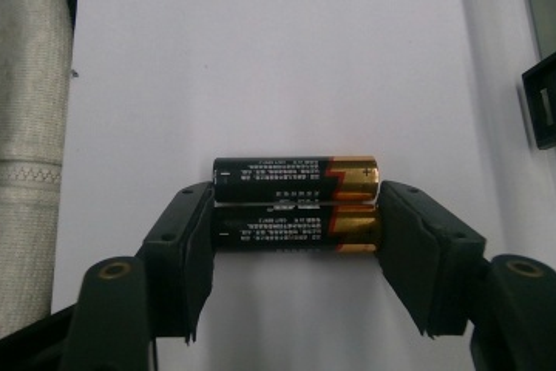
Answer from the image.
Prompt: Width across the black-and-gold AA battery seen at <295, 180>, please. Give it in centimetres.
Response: Maybe 1.3 centimetres.

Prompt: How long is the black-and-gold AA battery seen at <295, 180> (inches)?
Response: Around 1.7 inches long.

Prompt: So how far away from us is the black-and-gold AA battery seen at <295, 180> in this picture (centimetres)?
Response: The camera is 9.2 centimetres from the black-and-gold AA battery seen at <295, 180>.

